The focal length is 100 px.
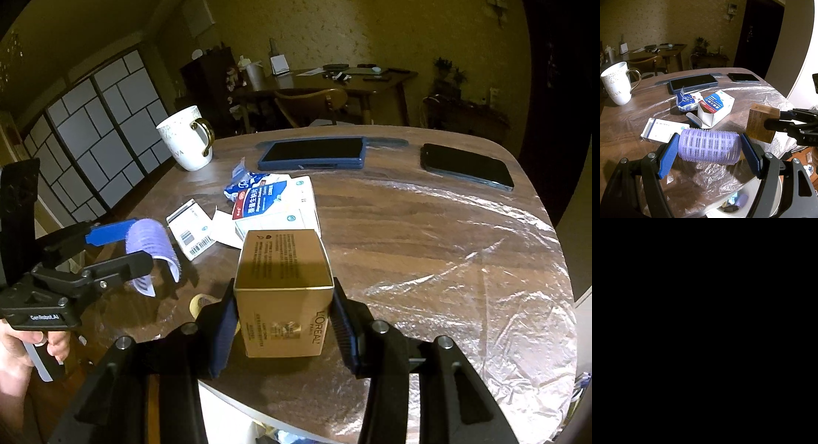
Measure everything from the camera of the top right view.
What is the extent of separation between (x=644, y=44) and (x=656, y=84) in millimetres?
1759

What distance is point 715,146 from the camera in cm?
10.3

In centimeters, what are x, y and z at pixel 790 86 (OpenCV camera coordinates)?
(57.5, -16.2, 55.1)

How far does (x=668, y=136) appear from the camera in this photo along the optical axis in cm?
17.5

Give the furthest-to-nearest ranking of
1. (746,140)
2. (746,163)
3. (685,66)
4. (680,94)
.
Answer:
(685,66) > (680,94) > (746,163) > (746,140)

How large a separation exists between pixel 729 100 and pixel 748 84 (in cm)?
20.4

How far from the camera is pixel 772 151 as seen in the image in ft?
0.610

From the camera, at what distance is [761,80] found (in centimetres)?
42.7

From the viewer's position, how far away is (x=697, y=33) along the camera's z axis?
1.358m

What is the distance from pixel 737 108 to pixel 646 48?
70.76 inches

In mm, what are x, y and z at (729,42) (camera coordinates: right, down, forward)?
(355, -1153, 1483)

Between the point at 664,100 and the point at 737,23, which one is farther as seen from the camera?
the point at 737,23

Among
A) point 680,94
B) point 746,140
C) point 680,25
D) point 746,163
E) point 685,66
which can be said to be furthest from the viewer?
point 685,66

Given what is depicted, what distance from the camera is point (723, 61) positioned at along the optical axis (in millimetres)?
1493

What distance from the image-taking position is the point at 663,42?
138.1 cm

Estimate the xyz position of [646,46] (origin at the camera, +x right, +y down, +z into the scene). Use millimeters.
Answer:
(-1040, -1050, 1258)

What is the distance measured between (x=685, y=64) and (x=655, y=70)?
0.887 metres

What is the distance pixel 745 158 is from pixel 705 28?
180.2cm

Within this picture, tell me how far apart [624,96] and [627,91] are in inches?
0.78

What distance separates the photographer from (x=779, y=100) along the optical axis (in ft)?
1.092

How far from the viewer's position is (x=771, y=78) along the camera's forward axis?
0.789m

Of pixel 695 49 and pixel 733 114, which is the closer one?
pixel 733 114
